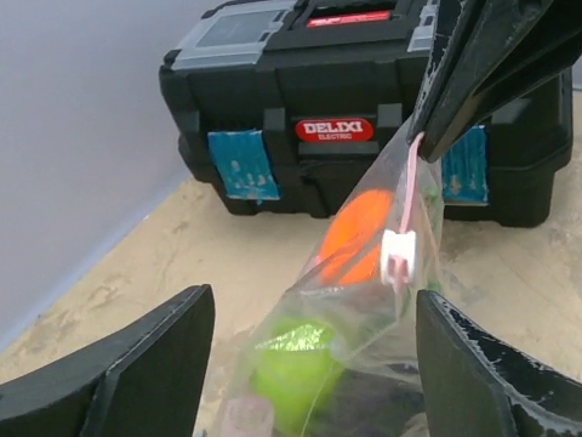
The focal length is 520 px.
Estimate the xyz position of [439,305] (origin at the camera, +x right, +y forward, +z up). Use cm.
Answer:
(3.6, 12.5, -2.1)

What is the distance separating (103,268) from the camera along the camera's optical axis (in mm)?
696

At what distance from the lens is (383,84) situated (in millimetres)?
457

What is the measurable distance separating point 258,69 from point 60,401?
460 mm

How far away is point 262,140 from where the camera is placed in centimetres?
53.7

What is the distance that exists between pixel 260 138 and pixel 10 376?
389mm

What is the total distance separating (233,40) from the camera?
0.559 meters

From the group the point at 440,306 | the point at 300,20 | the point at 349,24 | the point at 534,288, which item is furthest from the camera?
the point at 300,20

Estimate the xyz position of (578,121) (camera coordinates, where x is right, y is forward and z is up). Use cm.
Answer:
(35.6, 61.3, 11.9)

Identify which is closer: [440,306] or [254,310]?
[440,306]

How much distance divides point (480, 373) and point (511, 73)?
6.16 inches

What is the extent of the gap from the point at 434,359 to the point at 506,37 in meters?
0.118

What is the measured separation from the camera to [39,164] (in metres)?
0.643

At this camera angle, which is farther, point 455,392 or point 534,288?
point 534,288

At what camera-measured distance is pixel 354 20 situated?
20.36 inches

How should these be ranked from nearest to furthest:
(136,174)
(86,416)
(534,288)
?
(86,416) → (534,288) → (136,174)

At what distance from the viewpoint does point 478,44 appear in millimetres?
182

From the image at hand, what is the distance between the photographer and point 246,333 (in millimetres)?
549

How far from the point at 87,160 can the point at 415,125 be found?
56.2 centimetres

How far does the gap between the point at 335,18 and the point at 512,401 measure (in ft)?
1.695

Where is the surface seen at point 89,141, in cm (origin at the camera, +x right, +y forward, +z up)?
(-25.1, 68.1, 9.7)

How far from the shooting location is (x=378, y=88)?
1.511 ft

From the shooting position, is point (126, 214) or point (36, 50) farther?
point (126, 214)
